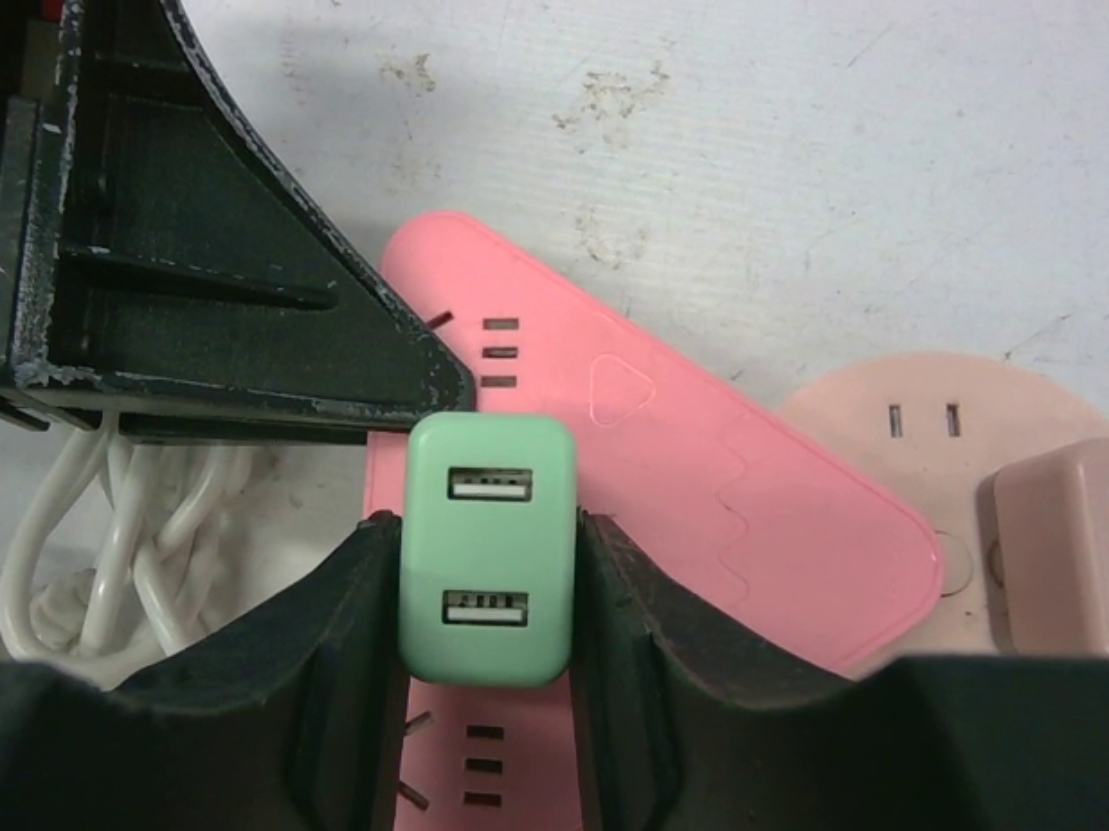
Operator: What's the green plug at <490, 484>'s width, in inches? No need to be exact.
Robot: roughly 1 inch
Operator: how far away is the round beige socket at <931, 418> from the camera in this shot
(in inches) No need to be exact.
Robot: roughly 7 inches
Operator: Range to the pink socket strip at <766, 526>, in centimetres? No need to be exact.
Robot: roughly 15 centimetres
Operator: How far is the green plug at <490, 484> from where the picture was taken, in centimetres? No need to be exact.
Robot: roughly 12 centimetres
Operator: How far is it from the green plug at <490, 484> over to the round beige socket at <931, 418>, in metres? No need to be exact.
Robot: roughly 0.12 metres
